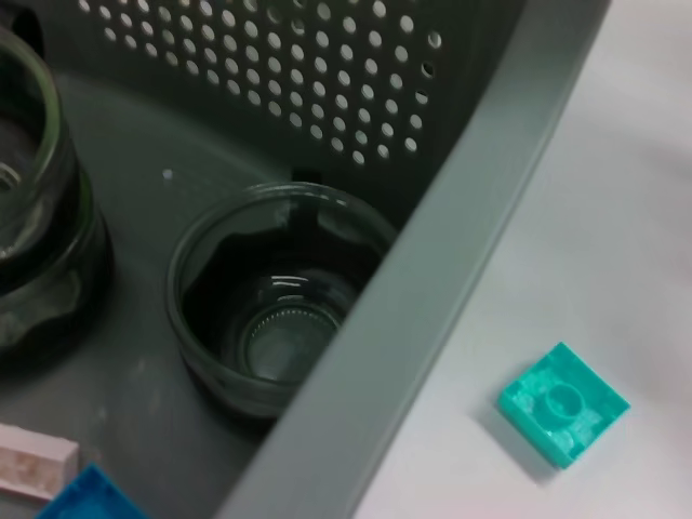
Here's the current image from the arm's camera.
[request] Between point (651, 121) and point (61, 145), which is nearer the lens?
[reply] Point (61, 145).
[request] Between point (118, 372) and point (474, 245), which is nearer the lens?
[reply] Point (474, 245).
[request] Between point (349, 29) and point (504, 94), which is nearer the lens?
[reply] Point (504, 94).
